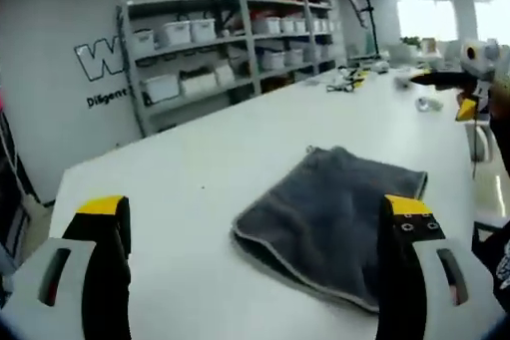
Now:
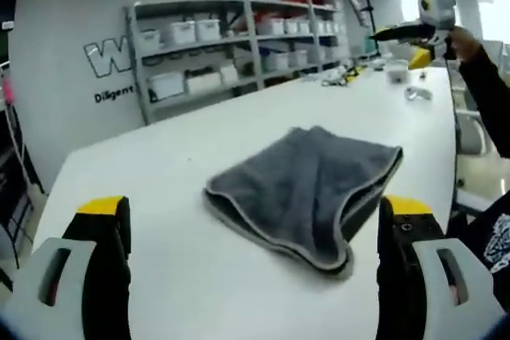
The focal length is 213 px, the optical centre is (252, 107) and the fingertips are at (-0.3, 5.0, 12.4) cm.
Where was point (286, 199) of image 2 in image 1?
[328, 242]
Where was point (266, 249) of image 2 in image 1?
[316, 298]
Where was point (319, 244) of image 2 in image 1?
[371, 290]
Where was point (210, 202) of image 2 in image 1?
[241, 248]
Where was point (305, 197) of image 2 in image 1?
[350, 242]
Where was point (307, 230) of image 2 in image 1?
[359, 278]
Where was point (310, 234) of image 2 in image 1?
[363, 282]
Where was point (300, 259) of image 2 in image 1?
[354, 307]
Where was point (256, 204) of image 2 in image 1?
[297, 250]
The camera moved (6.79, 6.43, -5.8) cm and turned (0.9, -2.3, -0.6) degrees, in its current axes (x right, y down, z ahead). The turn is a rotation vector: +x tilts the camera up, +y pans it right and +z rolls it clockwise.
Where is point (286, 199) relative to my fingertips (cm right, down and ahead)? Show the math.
Match in image 1: (328, 242)
Lens distortion: too large to triangulate
Estimated depth ~ 31.7 cm
Right of the camera ~ 5.6 cm
Down from the camera ~ 15.0 cm
Offset = (right, down, depth) - fingertips = (5.6, 15.0, 31.7) - (-0.3, 5.0, 12.4) = (5.9, 10.0, 19.3) cm
Would closing now pinch that exact spot? no
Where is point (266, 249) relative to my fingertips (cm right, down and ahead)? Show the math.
Match in image 1: (316, 298)
Lens distortion: too large to triangulate
Estimated depth ~ 23.8 cm
Right of the camera ~ 2.0 cm
Down from the camera ~ 19.2 cm
Offset = (right, down, depth) - fingertips = (2.0, 19.2, 23.8) - (-0.3, 5.0, 12.4) = (2.3, 14.2, 11.4) cm
Would closing now pinch that exact spot? no
